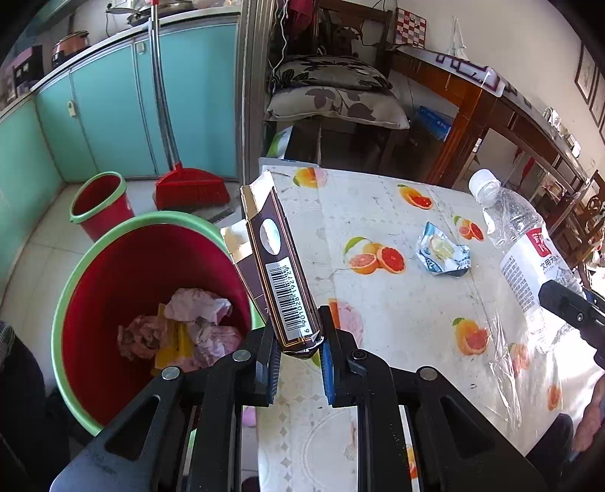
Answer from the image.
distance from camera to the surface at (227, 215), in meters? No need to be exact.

Estimated at 0.88 meters.

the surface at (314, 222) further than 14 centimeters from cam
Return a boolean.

true

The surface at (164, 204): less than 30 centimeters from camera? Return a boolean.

false

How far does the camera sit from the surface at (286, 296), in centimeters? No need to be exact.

9 centimeters from the camera.

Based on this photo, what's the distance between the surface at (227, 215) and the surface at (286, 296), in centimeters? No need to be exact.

Best guess: 84 centimeters.

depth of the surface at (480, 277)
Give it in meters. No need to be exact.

Looks like 0.28 meters.

